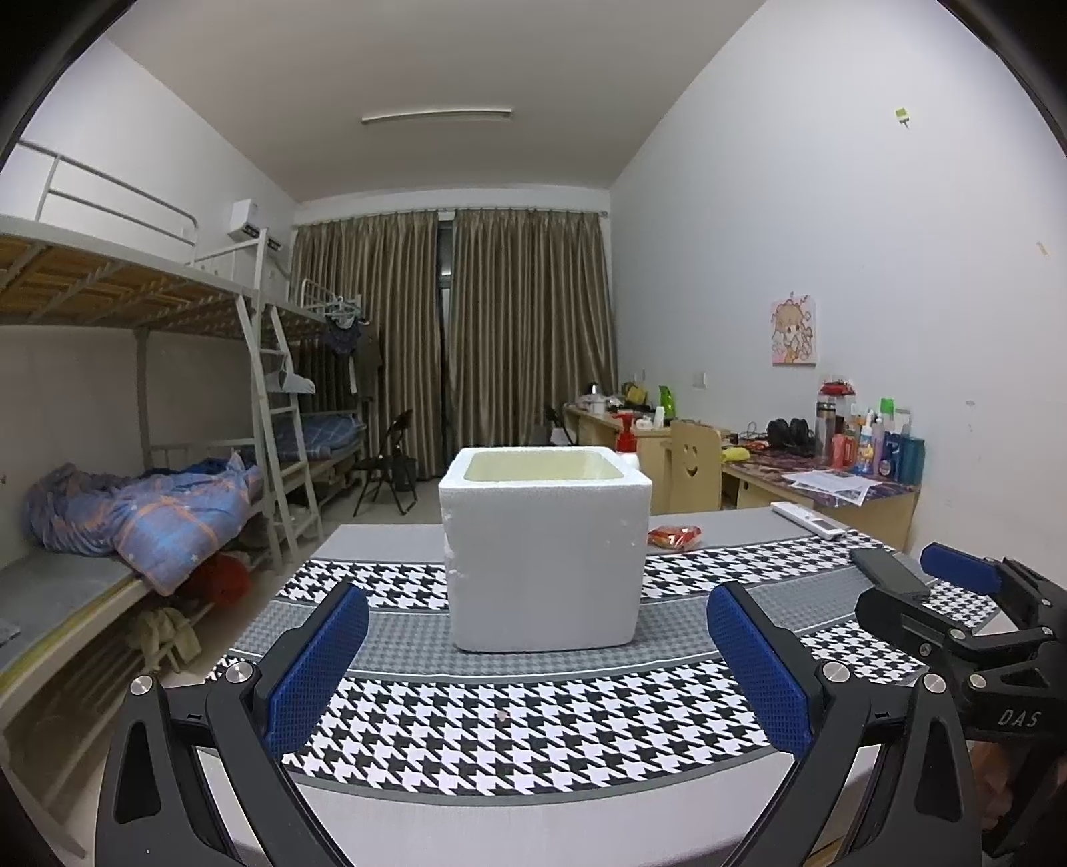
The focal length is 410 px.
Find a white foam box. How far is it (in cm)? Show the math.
Location: (544, 554)
Edges: (444, 551), (646, 547)
Apparent span = √((646 − 444)² + (551 − 547)²) = 202 px
Physical span ≈ 16.6 cm
Distance = focal length × physical span / apparent span = 410 × 16.6 / 202 = 33.7 cm
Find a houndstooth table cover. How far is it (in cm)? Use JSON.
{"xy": [534, 727], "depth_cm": 25.4}
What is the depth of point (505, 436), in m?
3.98
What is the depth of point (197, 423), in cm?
218.1
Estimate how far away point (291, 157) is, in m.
2.35
